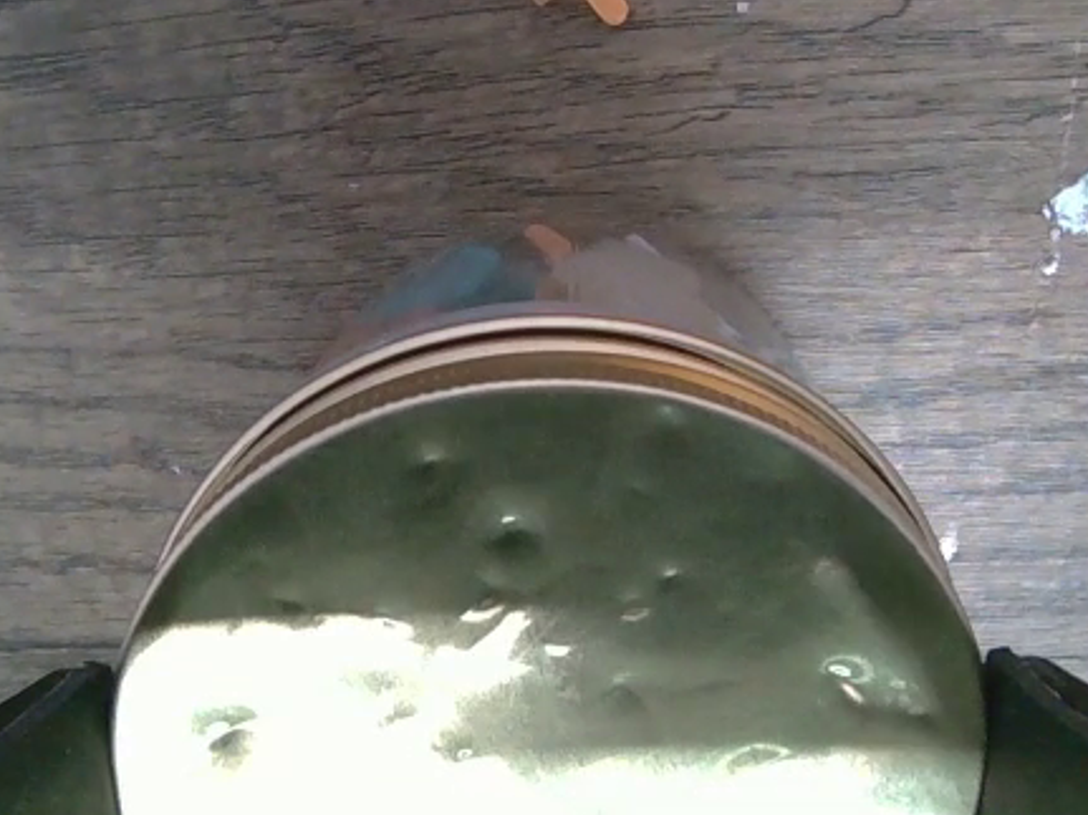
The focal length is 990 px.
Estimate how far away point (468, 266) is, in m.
0.141
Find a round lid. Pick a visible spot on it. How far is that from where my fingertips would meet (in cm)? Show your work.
Where the fingertips would meet: pixel (551, 722), depth ≈ 9.5 cm
Round lid: pixel (554, 662), depth ≈ 8.5 cm
Forward = object depth − fingertip depth = 8.5 − 9.5 = -1.0 cm
Right of the fingertips ≈ 0.0 cm
Down from the fingertips ≈ -0.9 cm
Total distance = √(forward² + right² + down²) = √((-1.0)² + 0.0² + (-0.9)²) = 1.3 cm
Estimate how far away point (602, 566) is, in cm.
8.3
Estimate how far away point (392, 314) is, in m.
0.143
